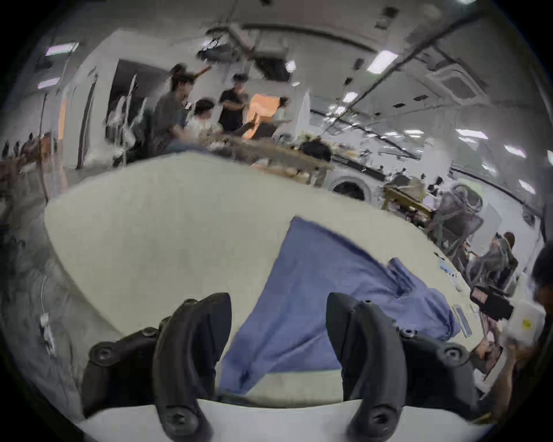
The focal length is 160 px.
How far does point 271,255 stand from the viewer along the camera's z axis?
32.4cm

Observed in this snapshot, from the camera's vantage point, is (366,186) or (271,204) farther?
(366,186)

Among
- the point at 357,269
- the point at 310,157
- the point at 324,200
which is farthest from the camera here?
the point at 310,157

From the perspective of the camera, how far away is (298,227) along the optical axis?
43.8 cm

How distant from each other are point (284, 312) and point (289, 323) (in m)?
0.02

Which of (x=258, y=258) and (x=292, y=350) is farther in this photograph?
(x=258, y=258)

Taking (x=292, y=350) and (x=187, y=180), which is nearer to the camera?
(x=292, y=350)

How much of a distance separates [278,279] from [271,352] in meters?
0.13

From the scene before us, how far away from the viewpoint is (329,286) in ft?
0.95

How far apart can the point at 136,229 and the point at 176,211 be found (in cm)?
10.6

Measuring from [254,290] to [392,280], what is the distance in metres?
0.37

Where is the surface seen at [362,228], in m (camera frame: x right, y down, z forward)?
(0.347, 0.027, 0.607)

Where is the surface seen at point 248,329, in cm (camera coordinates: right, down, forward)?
(-3.8, 14.4, 18.7)

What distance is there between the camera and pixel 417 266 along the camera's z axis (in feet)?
1.60

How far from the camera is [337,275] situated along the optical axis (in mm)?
324

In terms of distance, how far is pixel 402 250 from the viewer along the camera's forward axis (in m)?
0.56

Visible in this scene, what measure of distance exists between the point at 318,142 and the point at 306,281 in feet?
4.35

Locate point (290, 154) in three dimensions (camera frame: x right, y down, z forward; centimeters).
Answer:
(11.4, -56.4, 129.6)

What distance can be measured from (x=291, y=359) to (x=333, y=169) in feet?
4.80

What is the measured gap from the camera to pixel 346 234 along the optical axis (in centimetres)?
50.5

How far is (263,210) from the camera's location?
18.23 inches

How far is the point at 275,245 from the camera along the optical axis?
0.35 m

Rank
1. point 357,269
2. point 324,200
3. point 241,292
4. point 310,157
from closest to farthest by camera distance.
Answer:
point 241,292 < point 357,269 < point 324,200 < point 310,157
